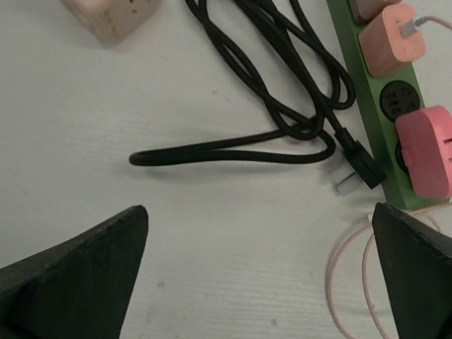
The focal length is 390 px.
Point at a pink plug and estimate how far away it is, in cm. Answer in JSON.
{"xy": [428, 134], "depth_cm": 26.6}
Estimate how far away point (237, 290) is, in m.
0.300
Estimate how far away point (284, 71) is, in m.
0.328
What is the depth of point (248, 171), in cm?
31.2
